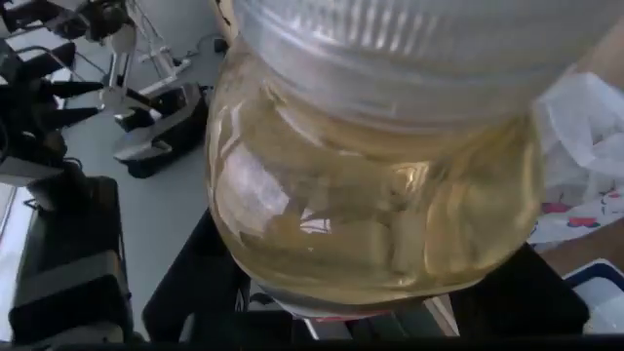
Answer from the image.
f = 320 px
Query: What is the distance between the camera and the bag at 585,146?
Result: Around 17.3 in
Query: what is distance of point 605,96 to the camera
Result: Around 16.3 in
Query: What distance is there between point 585,175 and point 549,112?
Result: Around 4.0 in
